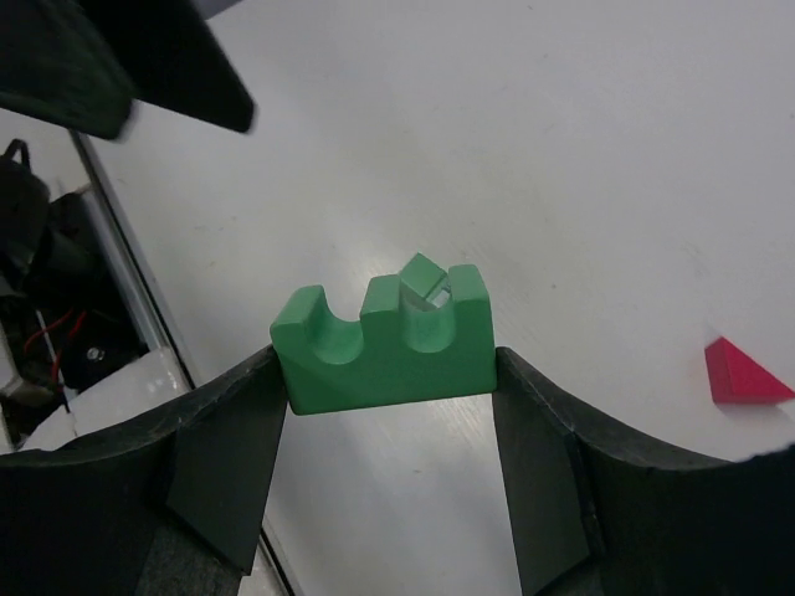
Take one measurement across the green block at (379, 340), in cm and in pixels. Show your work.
Physical size ≈ 5.8 cm
Edge pixels: (278, 354), (490, 326)
Size in pixels = √((490 - 278)² + (354 - 326)²) = 214 px
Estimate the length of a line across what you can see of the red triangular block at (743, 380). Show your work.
Physical size ≈ 3.3 cm
Edge pixels: (726, 403), (757, 364)
Size in pixels = √((757 - 726)² + (403 - 364)²) = 50 px
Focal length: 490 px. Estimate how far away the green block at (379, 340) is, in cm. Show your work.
Distance = focal length × physical size / size in pixels = 490 × 5.8 / 214 = 13.3 cm
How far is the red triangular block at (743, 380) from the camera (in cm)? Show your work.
Distance = focal length × physical size / size in pixels = 490 × 3.3 / 50 = 32.3 cm
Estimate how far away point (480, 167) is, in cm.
44.7
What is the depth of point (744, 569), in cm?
4.2
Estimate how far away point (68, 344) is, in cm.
41.7
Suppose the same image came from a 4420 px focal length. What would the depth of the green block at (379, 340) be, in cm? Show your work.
Distance = focal length × physical size / size in pixels = 4420 × 5.8 / 214 = 119.8 cm
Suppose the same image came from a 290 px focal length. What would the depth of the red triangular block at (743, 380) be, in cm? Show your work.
Distance = focal length × physical size / size in pixels = 290 × 3.3 / 50 = 19.1 cm
